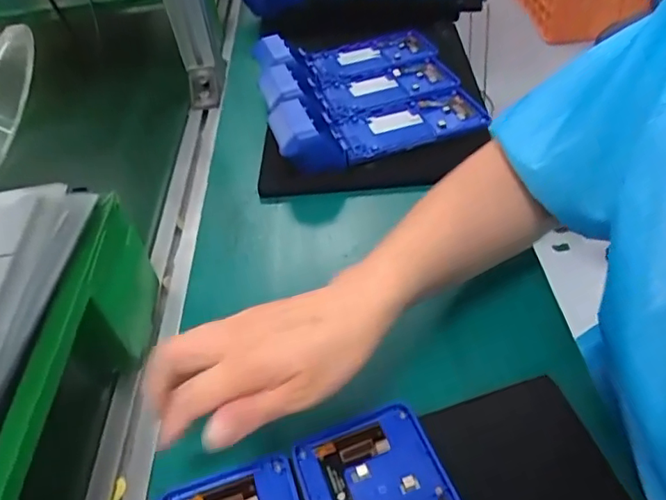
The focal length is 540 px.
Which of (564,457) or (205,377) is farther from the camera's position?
(564,457)

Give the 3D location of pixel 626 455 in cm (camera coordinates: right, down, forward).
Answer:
(17.5, 12.2, 32.5)

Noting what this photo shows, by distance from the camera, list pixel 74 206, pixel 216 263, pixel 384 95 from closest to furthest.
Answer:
pixel 74 206 < pixel 216 263 < pixel 384 95

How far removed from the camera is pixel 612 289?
276mm

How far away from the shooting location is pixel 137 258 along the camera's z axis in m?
0.423

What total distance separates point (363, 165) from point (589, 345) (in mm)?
263

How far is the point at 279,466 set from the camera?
1.106 feet

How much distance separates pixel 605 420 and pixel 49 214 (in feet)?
1.257

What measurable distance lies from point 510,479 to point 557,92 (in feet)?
0.805

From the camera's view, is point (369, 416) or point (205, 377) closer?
point (205, 377)

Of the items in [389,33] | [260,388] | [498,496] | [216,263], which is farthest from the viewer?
[389,33]

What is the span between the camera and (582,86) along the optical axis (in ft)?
1.076

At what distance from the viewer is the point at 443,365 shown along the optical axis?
40.1cm

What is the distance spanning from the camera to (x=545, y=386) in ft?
1.170

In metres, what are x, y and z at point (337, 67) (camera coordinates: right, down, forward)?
(0.006, -0.230, 0.689)

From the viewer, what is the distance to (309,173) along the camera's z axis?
0.534m

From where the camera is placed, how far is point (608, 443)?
13.07 inches

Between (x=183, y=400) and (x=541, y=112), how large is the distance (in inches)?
11.19

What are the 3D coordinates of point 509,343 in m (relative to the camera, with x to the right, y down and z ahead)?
(0.128, 0.068, 0.395)

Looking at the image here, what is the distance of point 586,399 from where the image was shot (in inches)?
13.85

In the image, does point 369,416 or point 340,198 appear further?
point 340,198

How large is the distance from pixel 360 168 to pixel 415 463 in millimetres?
305

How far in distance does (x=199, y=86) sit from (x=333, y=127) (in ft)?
0.711
